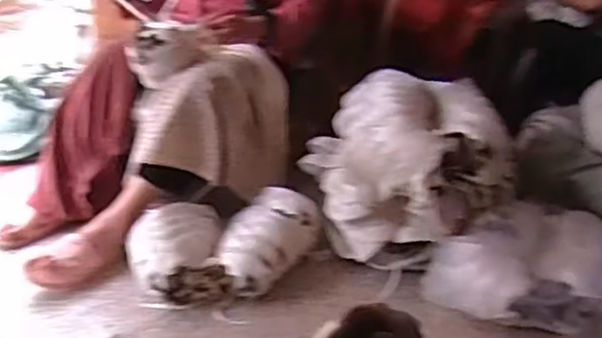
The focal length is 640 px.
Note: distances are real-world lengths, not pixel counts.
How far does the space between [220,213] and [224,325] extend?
0.300m

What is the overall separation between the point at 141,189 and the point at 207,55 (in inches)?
13.10

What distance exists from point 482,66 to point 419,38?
0.239 m

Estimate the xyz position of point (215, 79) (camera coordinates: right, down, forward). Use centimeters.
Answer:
(-18.5, -19.2, 137.3)

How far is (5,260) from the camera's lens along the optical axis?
1.348 metres

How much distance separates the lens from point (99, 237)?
132.3 centimetres

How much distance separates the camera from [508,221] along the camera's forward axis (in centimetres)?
129.2

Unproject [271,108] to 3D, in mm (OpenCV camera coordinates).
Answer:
(-69, -143, 1508)

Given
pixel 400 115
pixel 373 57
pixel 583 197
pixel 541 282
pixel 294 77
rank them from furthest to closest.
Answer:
pixel 373 57, pixel 294 77, pixel 583 197, pixel 400 115, pixel 541 282

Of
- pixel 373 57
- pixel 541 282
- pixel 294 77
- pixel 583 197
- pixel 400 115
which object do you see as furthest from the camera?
pixel 373 57

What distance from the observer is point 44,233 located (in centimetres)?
145.2

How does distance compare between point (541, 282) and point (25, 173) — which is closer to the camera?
point (541, 282)

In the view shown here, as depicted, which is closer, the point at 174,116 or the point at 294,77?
the point at 174,116

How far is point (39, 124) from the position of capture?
182.9 centimetres

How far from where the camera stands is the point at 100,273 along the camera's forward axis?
1316 mm

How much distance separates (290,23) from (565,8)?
84.3 cm

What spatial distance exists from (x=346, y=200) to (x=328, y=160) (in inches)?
3.85

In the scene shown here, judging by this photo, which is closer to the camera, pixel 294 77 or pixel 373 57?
pixel 294 77

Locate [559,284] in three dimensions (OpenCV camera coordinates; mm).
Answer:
(469, 210, 1160)

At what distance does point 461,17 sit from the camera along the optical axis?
1883 millimetres

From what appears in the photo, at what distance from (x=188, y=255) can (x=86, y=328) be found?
0.231m

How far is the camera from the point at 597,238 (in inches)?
48.66

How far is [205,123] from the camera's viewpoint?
1.356 meters
